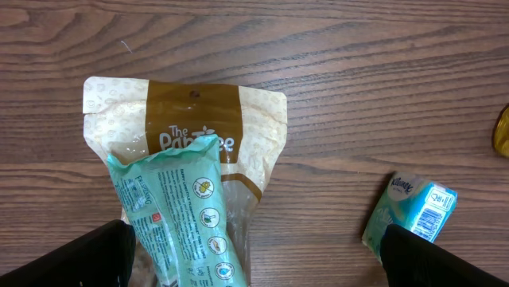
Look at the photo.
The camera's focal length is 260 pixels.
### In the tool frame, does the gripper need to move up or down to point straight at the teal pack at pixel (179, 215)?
down

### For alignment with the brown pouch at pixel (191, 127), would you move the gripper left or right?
left

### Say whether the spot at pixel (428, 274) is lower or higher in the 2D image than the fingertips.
lower

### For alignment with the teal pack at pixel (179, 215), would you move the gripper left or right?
left

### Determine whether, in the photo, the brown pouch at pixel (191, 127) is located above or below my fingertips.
above

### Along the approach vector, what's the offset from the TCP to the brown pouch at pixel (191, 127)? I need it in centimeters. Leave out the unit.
9.9

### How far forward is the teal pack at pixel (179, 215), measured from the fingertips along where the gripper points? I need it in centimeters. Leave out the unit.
5.4

